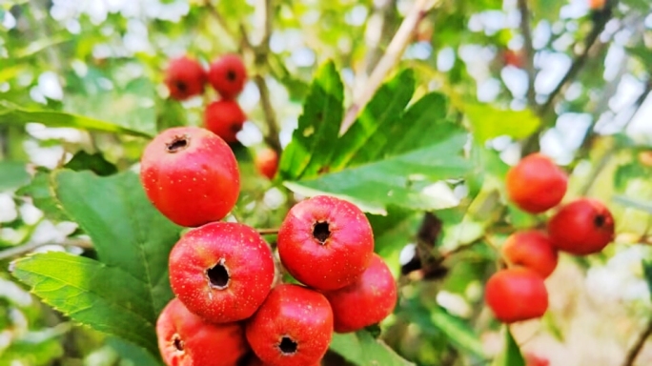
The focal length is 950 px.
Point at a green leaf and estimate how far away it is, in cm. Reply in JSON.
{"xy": [380, 151], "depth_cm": 21.5}
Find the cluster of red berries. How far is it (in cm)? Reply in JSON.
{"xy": [249, 268], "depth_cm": 16.7}
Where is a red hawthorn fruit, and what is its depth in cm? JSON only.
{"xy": [221, 271], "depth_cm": 16.9}
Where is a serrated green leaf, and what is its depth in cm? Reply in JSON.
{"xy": [396, 180], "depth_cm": 21.0}
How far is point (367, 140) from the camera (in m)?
0.214
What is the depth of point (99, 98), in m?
0.256
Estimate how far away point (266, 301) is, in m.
0.173
